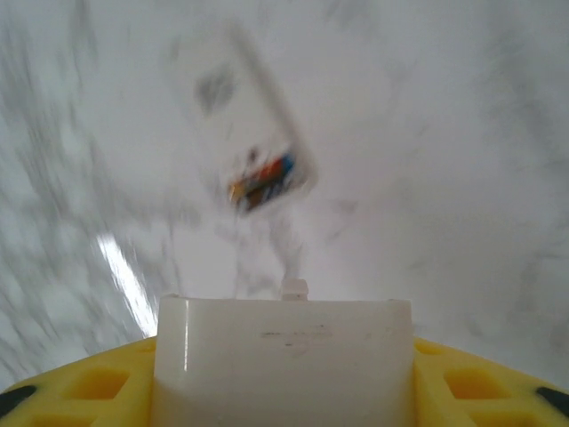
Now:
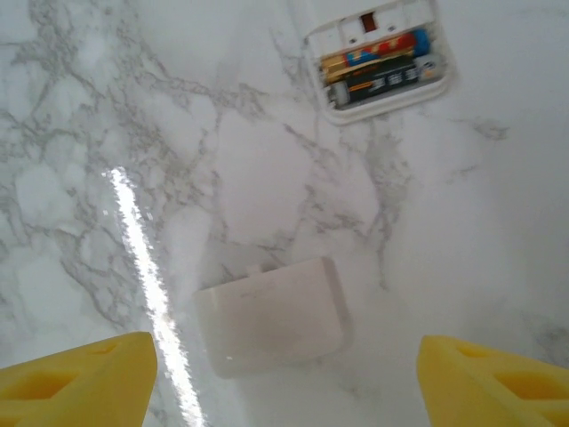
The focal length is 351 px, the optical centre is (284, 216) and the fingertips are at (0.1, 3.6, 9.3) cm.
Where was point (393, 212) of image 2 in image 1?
[295, 269]
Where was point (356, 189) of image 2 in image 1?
[269, 261]
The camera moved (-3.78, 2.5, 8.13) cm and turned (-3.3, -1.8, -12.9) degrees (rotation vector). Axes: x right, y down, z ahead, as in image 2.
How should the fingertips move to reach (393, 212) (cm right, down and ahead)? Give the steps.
Match in image 1: (295, 269)
Lens distortion: small
Corrected for the turn = (295, 269) rotated by (3.3, 1.8, 12.9) degrees = (296, 251)
Parallax in x = 296 - 393 = -97 px
Pixels from centre = 296 - 284 = 12 px
Depth = (focal length * move right - pixels from centre * move ahead) / parallax = (351 * (-3.78) - 12 * 8.13) / (-97) = (-1326.78 - 97.56) / (-97) = -1424.34 / (-97) = 14.7 cm
Right of the camera = (x - centre x) * depth / focal length = (393 - 284) * 14.7 / 351 = 4.6 cm
Down from the camera = (y - centre y) * depth / focal length = (212 - 216) * 14.7 / 351 = -0.2 cm
From the fingertips = (right, down, depth) - fingertips = (4.6, -0.2, 14.7) - (0.1, 3.6, 9.3) = (4.5, -3.8, 5.4) cm
Would the fingertips close on that exact spot? no
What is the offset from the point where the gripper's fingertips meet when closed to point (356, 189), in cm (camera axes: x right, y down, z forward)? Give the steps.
Match in image 1: (269, 261)
Lens distortion: small
Corrected for the turn = (269, 261) rotated by (3.3, 1.8, 12.9) degrees = (273, 237)
Parallax in x = 273 - 356 = -83 px
Pixels from centre = 273 - 284 = -11 px
Depth = (focal length * move right - pixels from centre * move ahead) / parallax = (351 * (-3.78) - (-11) * 8.13) / (-83) = (-1326.78 - (-89.43)) / (-83) = -1237.35 / (-83) = 14.9 cm
Right of the camera = (x - centre x) * depth / focal length = (356 - 284) * 14.9 / 351 = 3.1 cm
Down from the camera = (y - centre y) * depth / focal length = (189 - 216) * 14.9 / 351 = -1.1 cm
From the fingertips = (right, down, depth) - fingertips = (3.1, -1.1, 14.9) - (0.1, 3.6, 9.3) = (3.0, -4.7, 5.6) cm
Would the fingertips close on that exact spot? no
